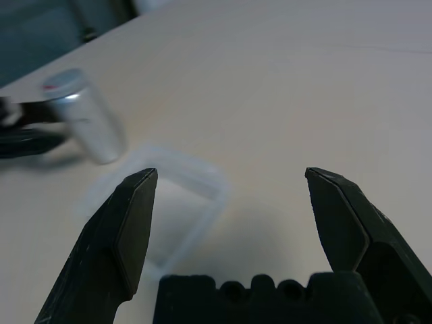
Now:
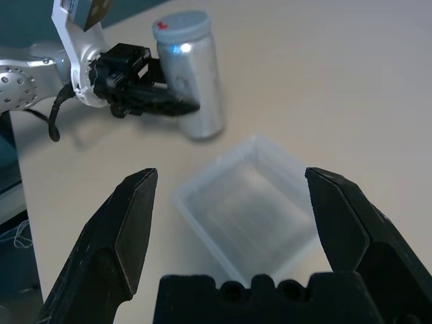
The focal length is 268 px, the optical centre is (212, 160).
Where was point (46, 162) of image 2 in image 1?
out of view
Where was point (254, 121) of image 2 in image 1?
[153, 135]
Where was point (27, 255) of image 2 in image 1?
out of view
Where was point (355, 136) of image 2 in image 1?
[236, 127]
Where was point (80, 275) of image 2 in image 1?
on the gripper
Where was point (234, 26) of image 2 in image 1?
[129, 63]
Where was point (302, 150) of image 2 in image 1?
[195, 148]
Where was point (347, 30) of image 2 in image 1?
[222, 50]
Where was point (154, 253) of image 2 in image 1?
hidden
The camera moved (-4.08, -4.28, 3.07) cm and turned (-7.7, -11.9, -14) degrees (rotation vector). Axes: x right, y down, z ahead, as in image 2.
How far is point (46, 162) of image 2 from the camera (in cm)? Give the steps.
Same point in image 1: out of view, so can't triangulate
Depth by eye: about 34.5 cm
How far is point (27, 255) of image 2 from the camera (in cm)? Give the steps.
Same point in image 1: out of view, so can't triangulate
Depth by eye: about 104.5 cm
